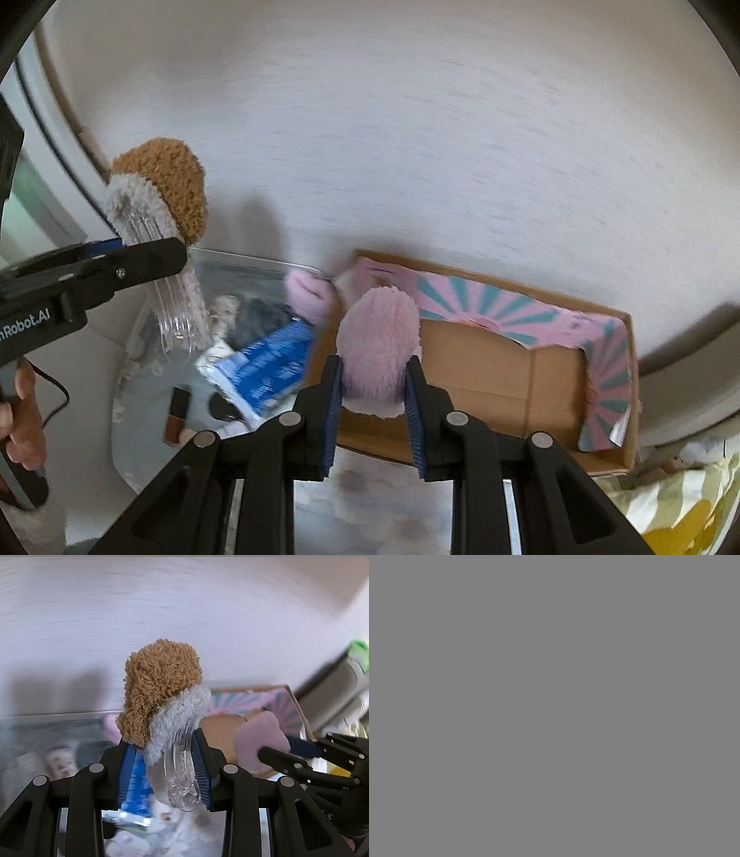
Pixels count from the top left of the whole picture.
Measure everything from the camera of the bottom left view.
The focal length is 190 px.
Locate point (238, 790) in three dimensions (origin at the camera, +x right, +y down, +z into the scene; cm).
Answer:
(2.1, 3.2, 6.8)

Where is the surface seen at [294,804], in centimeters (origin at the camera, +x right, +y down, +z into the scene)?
(4.4, 3.8, 6.0)

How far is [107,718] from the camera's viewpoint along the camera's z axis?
296 millimetres

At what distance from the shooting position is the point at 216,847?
282mm

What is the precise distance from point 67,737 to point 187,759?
0.275 meters

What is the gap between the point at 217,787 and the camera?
0.075 meters

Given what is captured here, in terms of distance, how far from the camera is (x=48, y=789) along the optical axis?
0.059 meters

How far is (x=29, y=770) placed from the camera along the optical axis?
0.237 m

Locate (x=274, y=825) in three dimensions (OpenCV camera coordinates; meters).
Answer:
(0.037, 0.047, 0.060)

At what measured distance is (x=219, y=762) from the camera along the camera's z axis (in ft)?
0.287

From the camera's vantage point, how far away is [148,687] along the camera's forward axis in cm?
9.2

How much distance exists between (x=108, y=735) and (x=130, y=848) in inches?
7.85

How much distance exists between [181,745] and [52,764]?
0.277 metres

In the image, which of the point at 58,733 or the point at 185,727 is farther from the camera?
the point at 58,733

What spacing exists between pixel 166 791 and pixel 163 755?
2.7 centimetres

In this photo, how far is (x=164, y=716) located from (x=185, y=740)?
2.2cm

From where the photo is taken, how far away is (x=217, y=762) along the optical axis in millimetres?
88

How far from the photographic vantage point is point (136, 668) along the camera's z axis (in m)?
0.091

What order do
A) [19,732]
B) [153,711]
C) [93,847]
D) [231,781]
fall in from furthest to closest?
[19,732]
[153,711]
[231,781]
[93,847]

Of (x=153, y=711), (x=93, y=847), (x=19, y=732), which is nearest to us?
(x=93, y=847)

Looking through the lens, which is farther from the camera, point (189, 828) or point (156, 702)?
point (189, 828)

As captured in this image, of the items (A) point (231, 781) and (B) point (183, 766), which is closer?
(A) point (231, 781)

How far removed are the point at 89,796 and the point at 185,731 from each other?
2.43 inches
